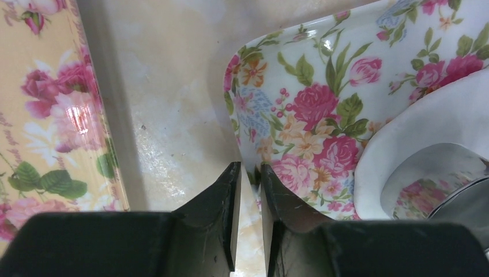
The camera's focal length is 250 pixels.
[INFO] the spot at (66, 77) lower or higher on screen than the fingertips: Higher
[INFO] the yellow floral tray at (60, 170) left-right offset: Left: 10.4 centimeters
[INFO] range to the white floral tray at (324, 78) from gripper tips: 6.8 centimeters
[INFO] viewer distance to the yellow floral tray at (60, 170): 13.6 centimeters
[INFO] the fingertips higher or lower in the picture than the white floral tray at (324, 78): Lower
